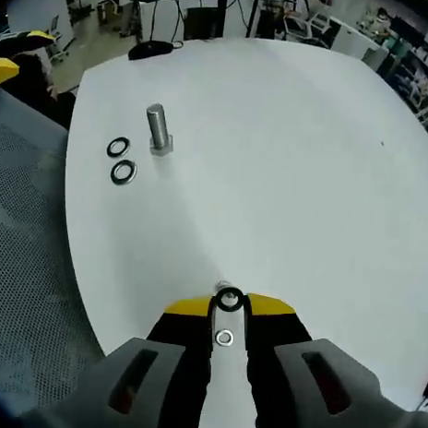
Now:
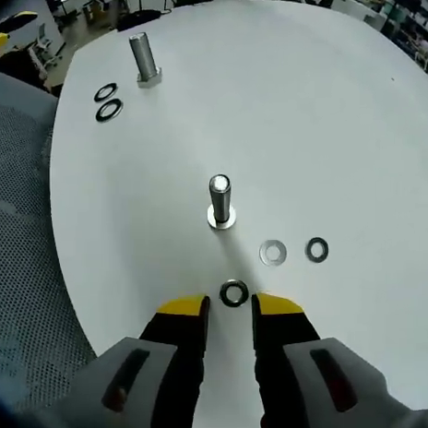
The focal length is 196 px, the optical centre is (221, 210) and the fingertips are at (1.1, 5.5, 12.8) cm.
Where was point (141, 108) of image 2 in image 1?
[153, 177]
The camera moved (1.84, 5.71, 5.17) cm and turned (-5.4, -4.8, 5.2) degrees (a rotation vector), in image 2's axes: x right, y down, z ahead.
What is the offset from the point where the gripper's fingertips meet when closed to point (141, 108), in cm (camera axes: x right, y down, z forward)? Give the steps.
Same point in image 1: (153, 177)
Lens distortion: too large to triangulate
Depth by eye ≈ 17.8 cm
Right of the camera ≈ -8.6 cm
Down from the camera ≈ -11.0 cm
From the fingertips = (right, down, depth) − fingertips = (-8.6, -11.0, 17.8) − (1.1, 5.5, 12.8) = (-9.7, -16.5, 5.0) cm
Would closing now pinch that exact spot? no
